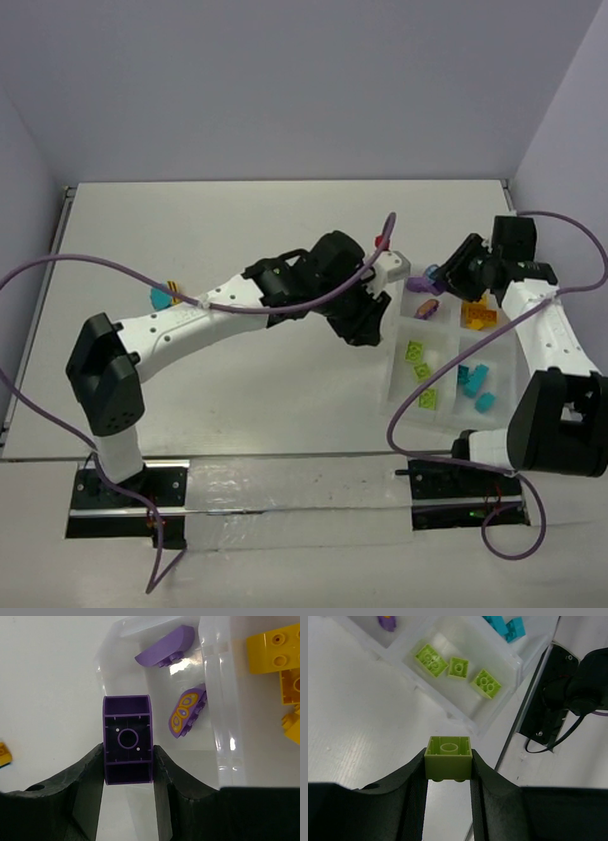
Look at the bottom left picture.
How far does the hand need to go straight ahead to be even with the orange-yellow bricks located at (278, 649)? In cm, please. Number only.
6.4

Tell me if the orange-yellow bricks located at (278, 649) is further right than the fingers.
yep

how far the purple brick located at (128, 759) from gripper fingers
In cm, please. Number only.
1.4

